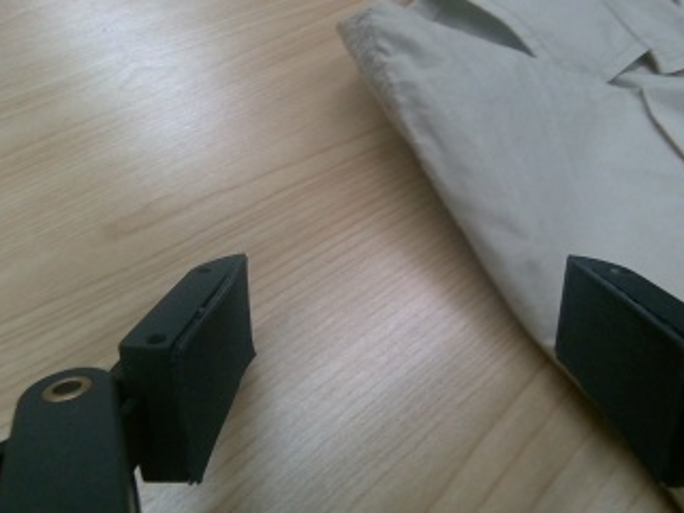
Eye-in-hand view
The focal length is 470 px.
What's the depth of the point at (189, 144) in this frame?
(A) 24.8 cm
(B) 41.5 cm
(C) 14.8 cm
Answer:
C
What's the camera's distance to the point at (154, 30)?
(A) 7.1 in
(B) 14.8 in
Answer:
A
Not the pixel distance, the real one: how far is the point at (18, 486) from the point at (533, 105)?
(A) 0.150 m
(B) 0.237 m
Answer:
A
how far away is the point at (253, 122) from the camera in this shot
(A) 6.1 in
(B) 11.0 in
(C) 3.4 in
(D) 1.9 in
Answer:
A
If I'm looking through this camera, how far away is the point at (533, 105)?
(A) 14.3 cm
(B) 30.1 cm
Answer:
A
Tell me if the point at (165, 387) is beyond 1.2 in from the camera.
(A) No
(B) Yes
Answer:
B
